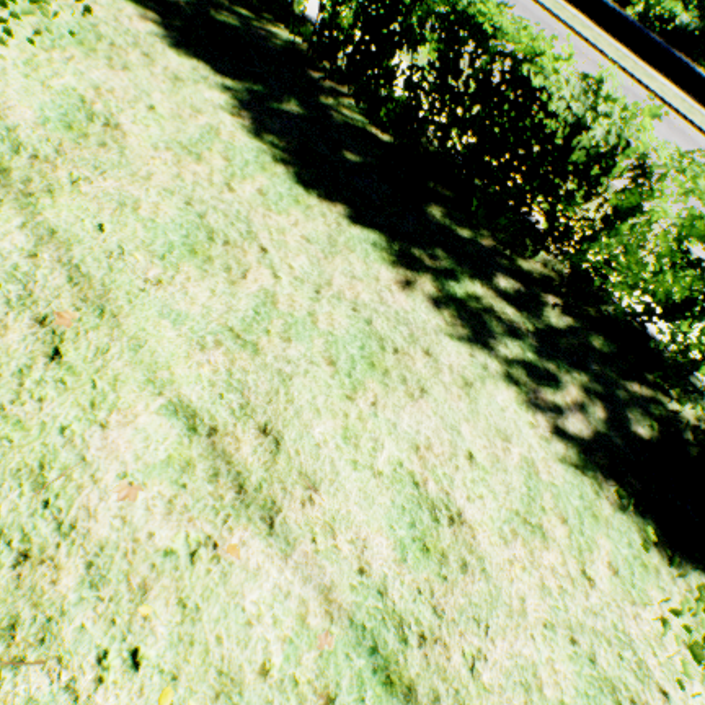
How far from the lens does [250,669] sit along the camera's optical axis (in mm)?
2497

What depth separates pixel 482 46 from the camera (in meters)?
4.50

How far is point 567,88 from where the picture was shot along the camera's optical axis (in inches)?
164

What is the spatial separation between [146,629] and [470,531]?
1.87 metres

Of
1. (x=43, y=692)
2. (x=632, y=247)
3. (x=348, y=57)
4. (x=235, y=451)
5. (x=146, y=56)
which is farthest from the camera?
(x=348, y=57)

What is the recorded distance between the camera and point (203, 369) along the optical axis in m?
3.31

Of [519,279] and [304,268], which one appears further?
[519,279]

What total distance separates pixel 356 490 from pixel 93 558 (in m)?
1.37

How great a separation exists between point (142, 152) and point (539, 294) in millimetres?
3904

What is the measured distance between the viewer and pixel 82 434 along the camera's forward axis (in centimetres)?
284

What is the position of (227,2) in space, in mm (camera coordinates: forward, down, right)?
(6552, -4456, -1561)

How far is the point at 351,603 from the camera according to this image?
282 cm

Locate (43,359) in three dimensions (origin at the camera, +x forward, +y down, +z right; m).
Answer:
(2.99, 0.03, -1.65)

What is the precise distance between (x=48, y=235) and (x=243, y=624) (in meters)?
2.62

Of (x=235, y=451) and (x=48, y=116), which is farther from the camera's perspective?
(x=48, y=116)

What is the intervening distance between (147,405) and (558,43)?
14.9 meters

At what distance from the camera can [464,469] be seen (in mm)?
3596

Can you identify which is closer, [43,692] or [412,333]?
[43,692]

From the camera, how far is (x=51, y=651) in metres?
2.30

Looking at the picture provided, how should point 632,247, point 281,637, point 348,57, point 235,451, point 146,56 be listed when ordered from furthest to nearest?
point 348,57, point 146,56, point 632,247, point 235,451, point 281,637

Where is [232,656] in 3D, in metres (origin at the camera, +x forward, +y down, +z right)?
(2.50, 1.36, -0.52)

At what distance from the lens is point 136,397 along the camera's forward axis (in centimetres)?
306

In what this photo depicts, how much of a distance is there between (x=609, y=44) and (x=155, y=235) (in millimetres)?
17886
